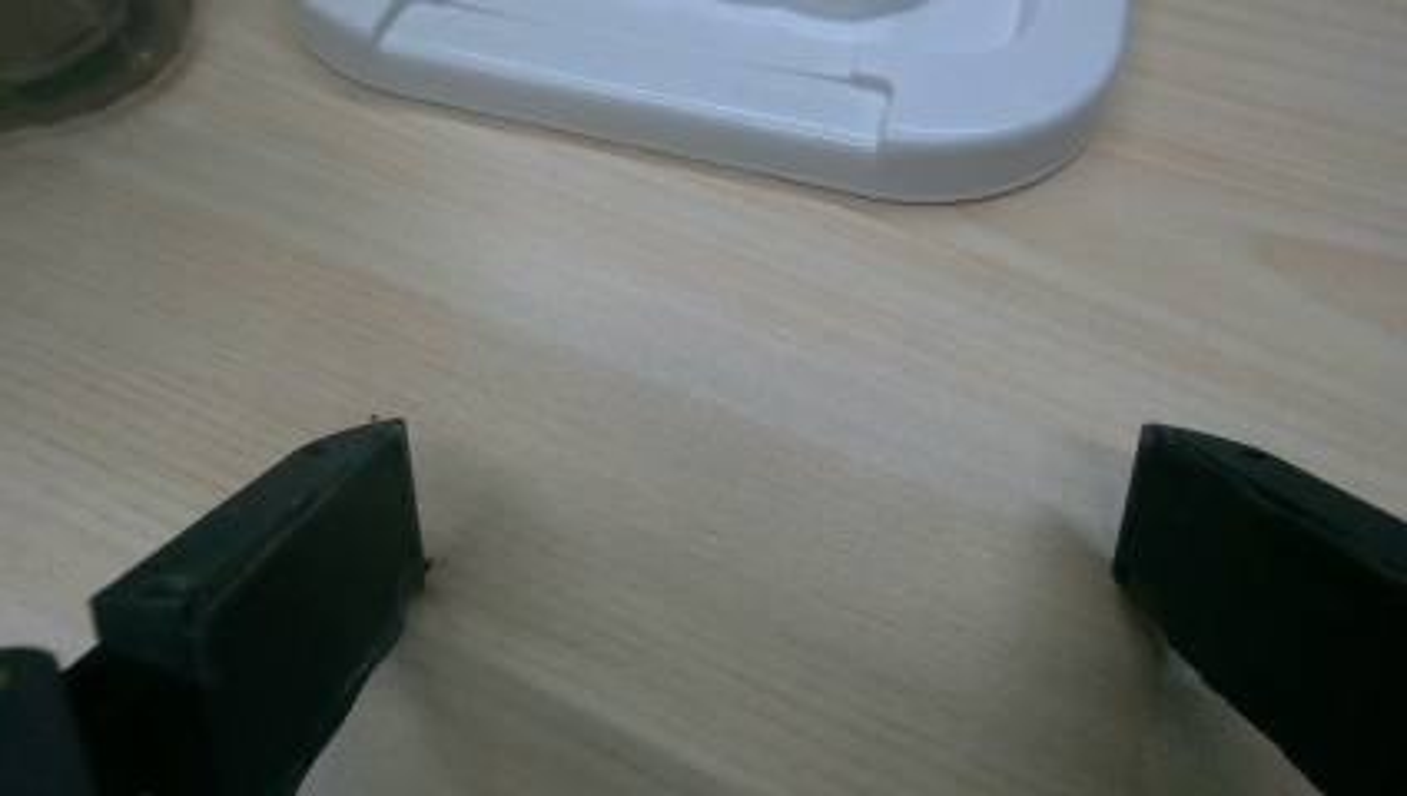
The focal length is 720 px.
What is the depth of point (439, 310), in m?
0.116
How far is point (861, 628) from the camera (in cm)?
9.3
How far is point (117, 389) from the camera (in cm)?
11.0
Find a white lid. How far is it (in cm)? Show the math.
Location: (910, 101)
Edge pixels: (433, 101), (1100, 101)
Span in pixels = 1100 - 433 = 667 px
True span ≈ 12.0 cm
Distance from the camera = focal length × true span / span in pixels = 720 × 12.0 / 667 = 13.0 cm
